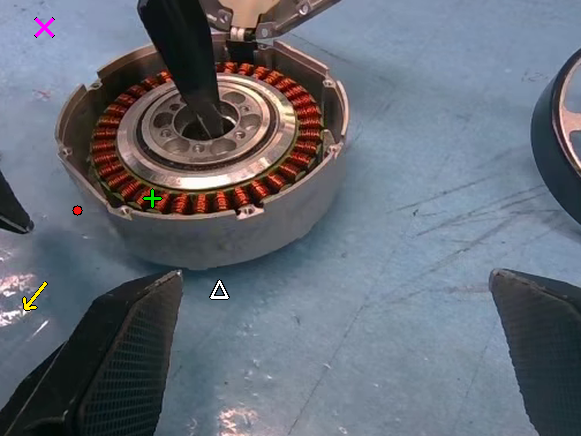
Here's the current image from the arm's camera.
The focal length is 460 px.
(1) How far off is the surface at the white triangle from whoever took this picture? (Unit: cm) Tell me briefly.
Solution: 15.0 cm, roughly.
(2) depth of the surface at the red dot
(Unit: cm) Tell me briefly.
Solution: About 17.1 cm.
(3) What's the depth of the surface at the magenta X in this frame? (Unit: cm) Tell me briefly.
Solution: Depth: 25.3 cm.
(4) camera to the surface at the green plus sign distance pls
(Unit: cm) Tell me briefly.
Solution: 13.8 cm from the camera.
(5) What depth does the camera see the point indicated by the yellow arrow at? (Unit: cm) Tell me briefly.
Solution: Roughly 14.7 cm from the viewpoint.
